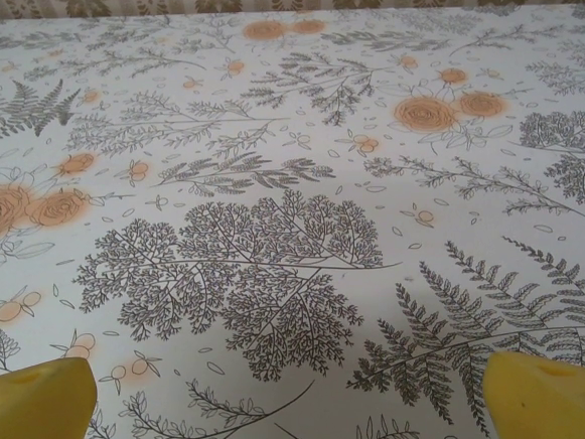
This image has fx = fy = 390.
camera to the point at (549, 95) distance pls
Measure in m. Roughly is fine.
0.28 meters

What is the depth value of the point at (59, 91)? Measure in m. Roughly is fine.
0.32 meters

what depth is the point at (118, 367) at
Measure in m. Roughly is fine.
0.17 meters

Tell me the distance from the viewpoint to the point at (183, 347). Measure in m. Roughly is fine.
0.17 meters

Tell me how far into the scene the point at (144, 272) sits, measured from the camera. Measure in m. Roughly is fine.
0.20 meters

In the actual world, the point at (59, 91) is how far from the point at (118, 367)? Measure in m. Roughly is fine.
0.25 meters

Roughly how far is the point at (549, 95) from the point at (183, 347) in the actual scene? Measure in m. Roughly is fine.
0.29 meters

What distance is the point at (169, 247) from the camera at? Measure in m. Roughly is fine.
0.21 meters

